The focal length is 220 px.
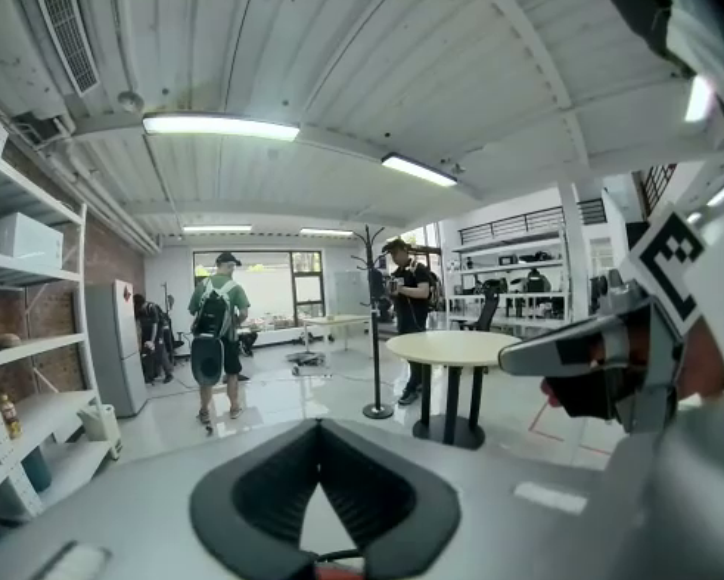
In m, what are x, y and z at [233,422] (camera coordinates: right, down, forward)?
(-1.158, 1.232, 1.614)

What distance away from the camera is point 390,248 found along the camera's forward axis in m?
2.082

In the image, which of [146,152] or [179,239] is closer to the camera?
[146,152]

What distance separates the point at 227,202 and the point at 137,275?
8.125 ft

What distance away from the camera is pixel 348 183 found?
10.918ft

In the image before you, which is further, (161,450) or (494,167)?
(494,167)

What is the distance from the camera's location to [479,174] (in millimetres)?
3313

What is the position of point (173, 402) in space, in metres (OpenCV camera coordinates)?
(-2.192, 1.305, 1.830)

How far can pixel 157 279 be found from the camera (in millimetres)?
3594

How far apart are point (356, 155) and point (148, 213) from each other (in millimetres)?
3110

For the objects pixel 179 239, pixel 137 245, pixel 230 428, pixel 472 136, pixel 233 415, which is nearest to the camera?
pixel 230 428

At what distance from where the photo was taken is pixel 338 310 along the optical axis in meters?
5.741

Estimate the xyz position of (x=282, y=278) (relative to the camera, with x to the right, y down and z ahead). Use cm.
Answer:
(-192.9, -31.5, 520.4)

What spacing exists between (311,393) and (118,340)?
221.6 cm

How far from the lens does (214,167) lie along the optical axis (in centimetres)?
222.4

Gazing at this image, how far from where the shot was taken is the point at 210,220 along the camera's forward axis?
361.3 cm

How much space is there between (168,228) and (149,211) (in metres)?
1.266

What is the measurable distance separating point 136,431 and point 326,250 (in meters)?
5.248

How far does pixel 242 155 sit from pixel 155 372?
3.503 metres

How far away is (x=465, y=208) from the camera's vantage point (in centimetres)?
436.6

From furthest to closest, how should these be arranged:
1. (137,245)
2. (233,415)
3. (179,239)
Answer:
(179,239) > (137,245) > (233,415)

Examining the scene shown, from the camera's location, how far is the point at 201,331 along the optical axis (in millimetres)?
1588
